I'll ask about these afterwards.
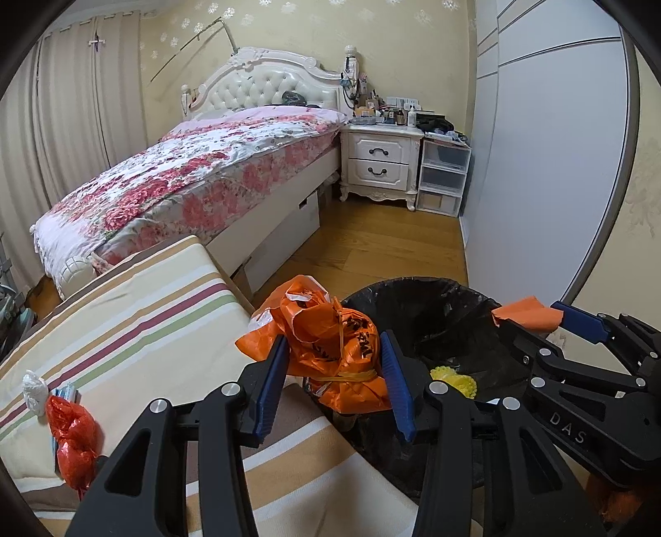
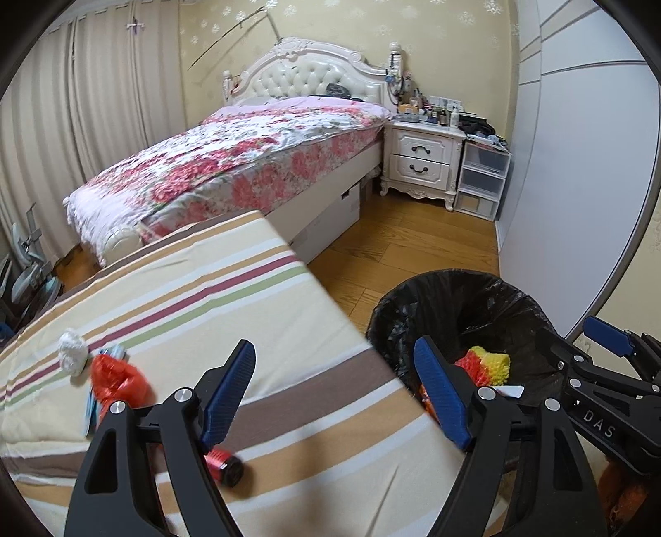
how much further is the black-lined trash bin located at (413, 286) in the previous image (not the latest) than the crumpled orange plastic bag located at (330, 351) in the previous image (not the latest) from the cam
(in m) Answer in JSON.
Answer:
{"estimate_m": 0.221}
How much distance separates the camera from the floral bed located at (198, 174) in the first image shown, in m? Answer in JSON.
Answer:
{"estimate_m": 0.610}
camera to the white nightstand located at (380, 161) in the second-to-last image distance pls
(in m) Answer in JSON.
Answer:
{"estimate_m": 1.498}
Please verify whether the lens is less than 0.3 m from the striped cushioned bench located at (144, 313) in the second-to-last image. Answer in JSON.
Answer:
{"estimate": true}
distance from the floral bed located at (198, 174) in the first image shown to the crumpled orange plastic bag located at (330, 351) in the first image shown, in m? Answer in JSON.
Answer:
{"estimate_m": 0.715}
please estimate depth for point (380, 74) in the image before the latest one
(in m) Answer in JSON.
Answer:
{"estimate_m": 1.434}
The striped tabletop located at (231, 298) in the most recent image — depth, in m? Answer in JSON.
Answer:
{"estimate_m": 0.214}
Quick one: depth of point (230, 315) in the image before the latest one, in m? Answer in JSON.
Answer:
{"estimate_m": 0.197}
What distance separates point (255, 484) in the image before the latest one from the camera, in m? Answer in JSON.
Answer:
{"estimate_m": 0.103}
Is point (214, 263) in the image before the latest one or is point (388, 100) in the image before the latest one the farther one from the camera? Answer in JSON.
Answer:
{"estimate": "point (388, 100) in the image before the latest one"}
